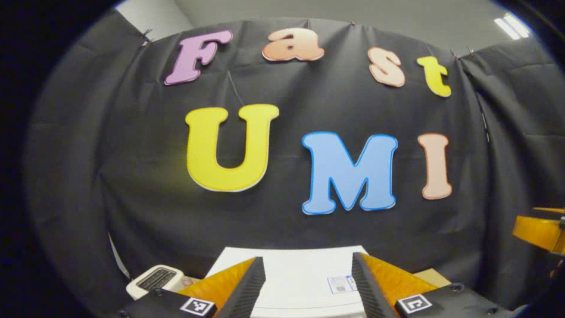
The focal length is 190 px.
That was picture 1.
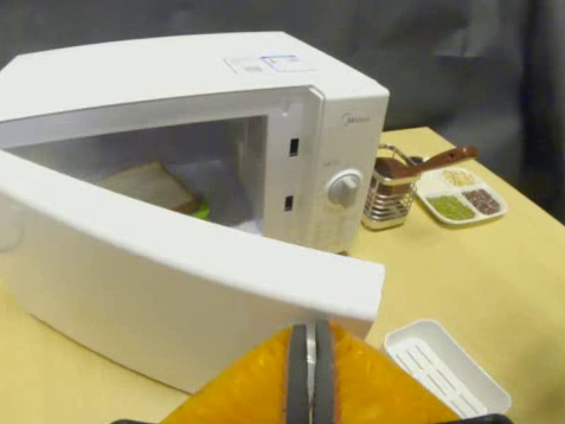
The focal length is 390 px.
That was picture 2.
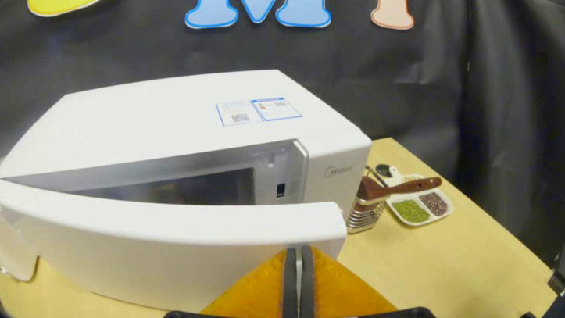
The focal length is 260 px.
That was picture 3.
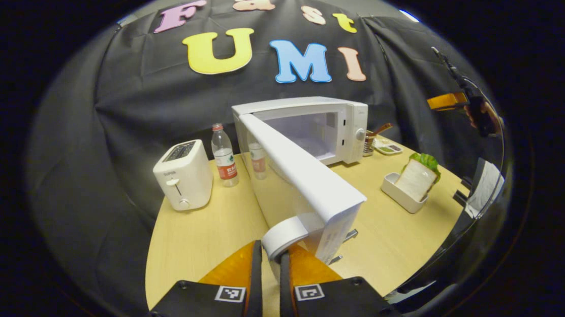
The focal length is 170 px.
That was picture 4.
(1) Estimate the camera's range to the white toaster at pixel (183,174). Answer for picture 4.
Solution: roughly 35.4 cm
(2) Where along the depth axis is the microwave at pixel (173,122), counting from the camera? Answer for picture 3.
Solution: roughly 25.3 cm
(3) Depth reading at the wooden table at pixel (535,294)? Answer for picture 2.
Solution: roughly 46.0 cm
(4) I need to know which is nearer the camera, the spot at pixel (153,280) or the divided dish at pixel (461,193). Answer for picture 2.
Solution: the spot at pixel (153,280)
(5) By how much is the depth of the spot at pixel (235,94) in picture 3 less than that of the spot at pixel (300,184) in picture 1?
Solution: 28.9 cm
